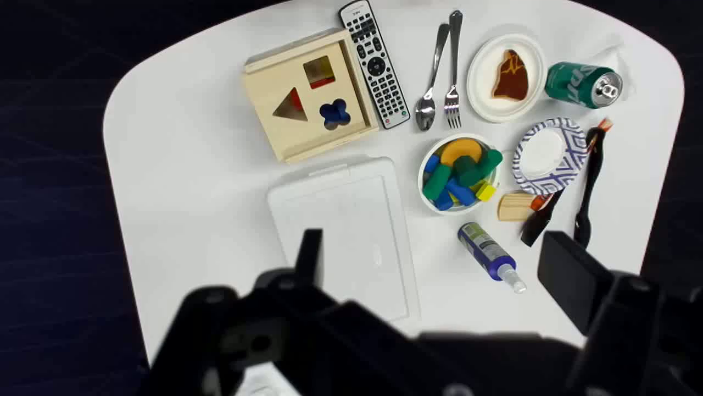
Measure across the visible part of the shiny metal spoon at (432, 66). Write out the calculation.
Physical size ≈ 17.1 cm
Edge pixels: (422, 130), (439, 25)
Apparent size = √((439 - 422)² + (130 - 25)²) = 106 px
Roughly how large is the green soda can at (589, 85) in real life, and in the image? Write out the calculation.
Physical size ≈ 12.0 cm
Edge pixels: (547, 77), (620, 92)
Apparent size = √((620 - 547)² + (92 - 77)²) = 75 px
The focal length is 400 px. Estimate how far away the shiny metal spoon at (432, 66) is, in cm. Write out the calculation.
Depth = focal length · physical size / apparent size = 400 · 17.1 / 106 = 64.5 cm
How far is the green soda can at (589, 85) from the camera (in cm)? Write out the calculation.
Depth = focal length · physical size / apparent size = 400 · 12.0 / 75 = 64.0 cm
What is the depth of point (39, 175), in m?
1.327
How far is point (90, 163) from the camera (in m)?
1.337
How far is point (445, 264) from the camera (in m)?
0.848
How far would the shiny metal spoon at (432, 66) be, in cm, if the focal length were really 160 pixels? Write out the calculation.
Depth = focal length · physical size / apparent size = 160 · 17.1 / 106 = 25.8 cm
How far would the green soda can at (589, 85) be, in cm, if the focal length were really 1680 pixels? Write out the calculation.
Depth = focal length · physical size / apparent size = 1680 · 12.0 / 75 = 268.8 cm
